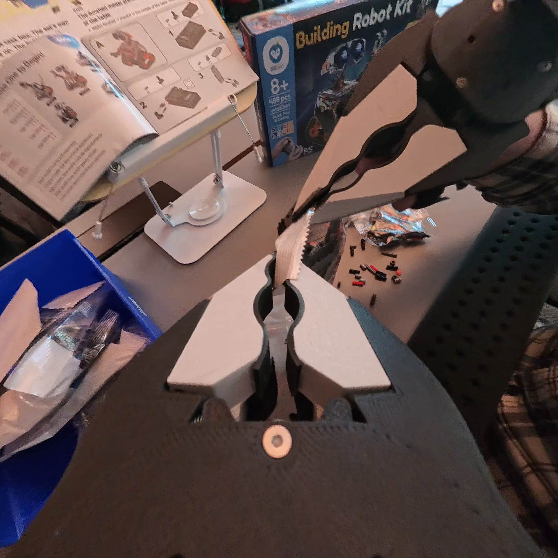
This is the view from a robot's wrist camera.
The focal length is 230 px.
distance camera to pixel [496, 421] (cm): 25.7
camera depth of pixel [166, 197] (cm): 52.6
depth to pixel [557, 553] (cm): 21.7
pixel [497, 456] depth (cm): 25.9
